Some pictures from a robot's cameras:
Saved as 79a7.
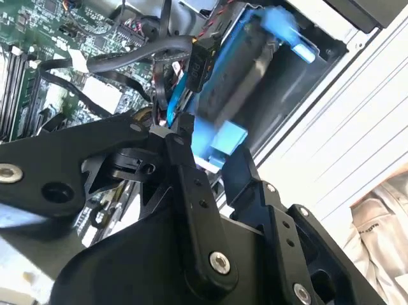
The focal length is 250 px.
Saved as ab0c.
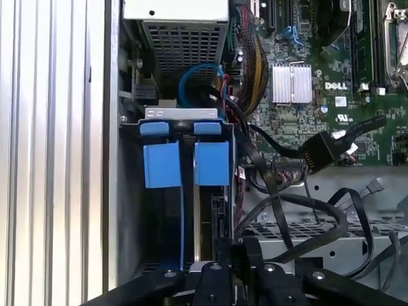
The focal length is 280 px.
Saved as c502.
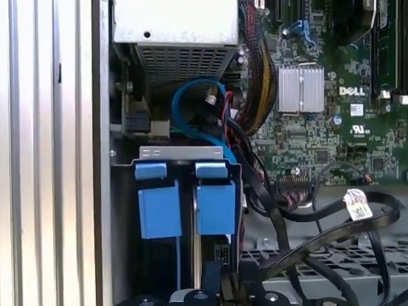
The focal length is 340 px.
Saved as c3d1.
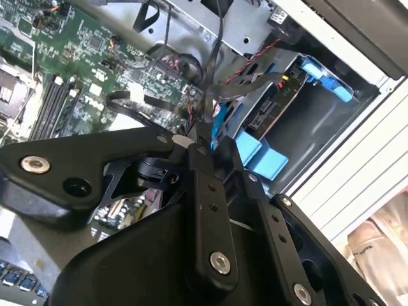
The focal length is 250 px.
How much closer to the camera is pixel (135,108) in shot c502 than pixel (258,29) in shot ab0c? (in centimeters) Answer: 12.3
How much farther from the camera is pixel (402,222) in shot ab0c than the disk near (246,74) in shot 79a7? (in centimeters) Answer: 9.6
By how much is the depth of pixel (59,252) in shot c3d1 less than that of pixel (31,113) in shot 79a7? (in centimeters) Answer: 26.9
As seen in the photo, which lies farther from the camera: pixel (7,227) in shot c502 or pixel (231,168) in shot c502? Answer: pixel (7,227) in shot c502
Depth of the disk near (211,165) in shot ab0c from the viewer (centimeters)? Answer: 17.2
